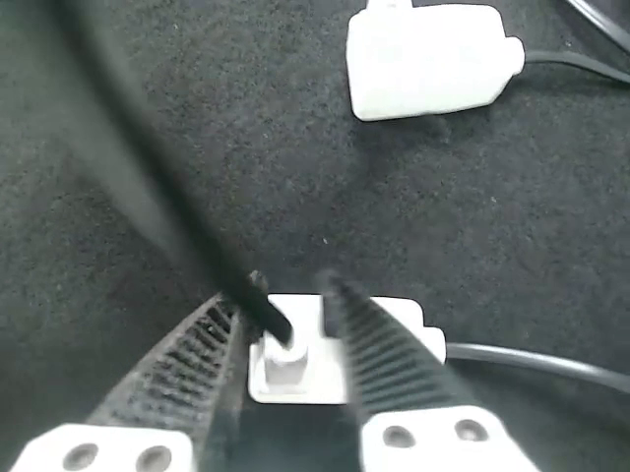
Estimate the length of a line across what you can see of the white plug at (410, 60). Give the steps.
True span ≈ 5.8 cm
Edge pixels: (346, 60), (524, 60)
Span in the image = 524 - 346 = 178 px
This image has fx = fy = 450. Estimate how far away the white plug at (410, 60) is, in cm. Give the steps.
Depth = focal length * true span / span in the image = 450 * 5.8 / 178 = 14.7 cm
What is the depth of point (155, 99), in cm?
16.1
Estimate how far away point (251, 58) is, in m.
0.16
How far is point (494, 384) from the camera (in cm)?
14.0
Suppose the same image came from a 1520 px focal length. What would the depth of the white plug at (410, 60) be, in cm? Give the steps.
Depth = focal length * true span / span in the image = 1520 * 5.8 / 178 = 49.5 cm
